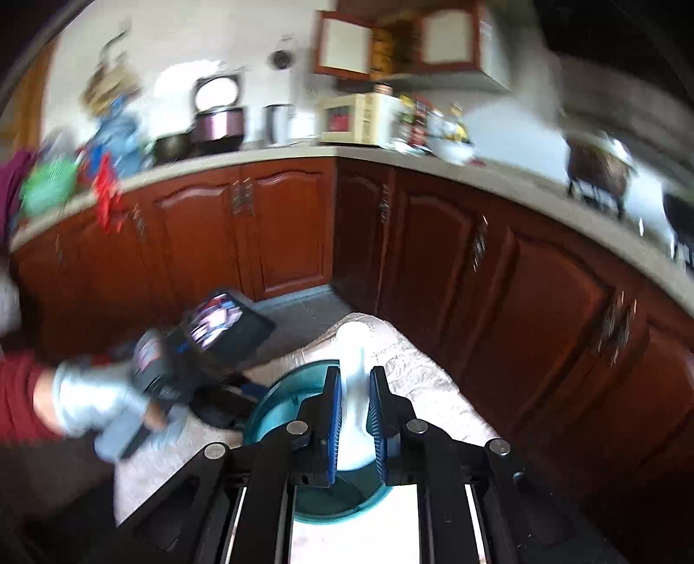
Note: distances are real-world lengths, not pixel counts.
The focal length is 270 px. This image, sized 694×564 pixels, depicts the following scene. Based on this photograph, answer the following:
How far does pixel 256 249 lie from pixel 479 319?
0.937 meters

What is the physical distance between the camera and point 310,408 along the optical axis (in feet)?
0.297

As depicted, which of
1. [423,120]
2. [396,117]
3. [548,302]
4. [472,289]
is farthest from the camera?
[396,117]

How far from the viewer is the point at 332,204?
120.1 centimetres

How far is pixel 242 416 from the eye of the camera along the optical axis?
18.5 cm

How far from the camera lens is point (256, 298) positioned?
1.259 metres

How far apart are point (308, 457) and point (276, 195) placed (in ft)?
3.720

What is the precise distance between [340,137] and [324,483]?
1.533m

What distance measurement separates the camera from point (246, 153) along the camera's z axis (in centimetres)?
85.4

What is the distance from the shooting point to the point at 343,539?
0.624ft

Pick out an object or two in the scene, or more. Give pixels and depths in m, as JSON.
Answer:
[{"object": "teal cup", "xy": [277, 403], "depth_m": 0.197}, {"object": "white spoon", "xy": [354, 355], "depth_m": 0.112}]

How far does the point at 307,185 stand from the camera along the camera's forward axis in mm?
1079

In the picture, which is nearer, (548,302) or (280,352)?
(548,302)

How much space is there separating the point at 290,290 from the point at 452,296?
2.780 feet

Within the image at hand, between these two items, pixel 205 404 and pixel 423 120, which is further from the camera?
pixel 423 120

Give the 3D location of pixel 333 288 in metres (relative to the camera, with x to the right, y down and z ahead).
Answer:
(-0.089, -0.107, 1.457)

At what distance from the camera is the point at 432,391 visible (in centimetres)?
29.2

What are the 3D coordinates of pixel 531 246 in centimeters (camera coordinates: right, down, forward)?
(42.3, -14.5, 51.0)
